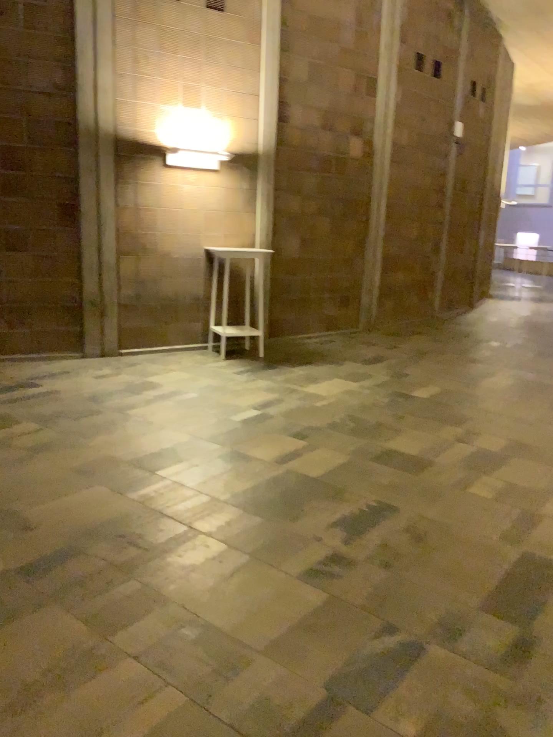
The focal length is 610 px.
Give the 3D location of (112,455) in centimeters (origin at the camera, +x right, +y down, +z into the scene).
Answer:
(-101, 58, 379)

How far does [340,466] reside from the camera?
3.75 meters

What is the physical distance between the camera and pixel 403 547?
284cm

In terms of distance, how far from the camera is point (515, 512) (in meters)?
3.24

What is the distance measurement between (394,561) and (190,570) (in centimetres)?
90

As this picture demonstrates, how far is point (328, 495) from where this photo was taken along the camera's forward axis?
132 inches

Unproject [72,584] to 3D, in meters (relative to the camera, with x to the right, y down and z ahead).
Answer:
(-0.81, 0.89, 2.44)

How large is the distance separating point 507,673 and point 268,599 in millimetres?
890

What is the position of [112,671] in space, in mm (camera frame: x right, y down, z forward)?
(-531, 1011, 1996)

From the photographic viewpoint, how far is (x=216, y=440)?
4.12 meters

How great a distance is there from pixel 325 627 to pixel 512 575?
93 cm

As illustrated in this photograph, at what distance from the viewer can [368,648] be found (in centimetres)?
215

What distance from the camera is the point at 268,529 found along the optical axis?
2953mm

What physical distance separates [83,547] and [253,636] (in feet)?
3.10

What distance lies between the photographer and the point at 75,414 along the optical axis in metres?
4.48

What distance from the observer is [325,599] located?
95.6 inches

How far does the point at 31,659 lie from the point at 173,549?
0.79m
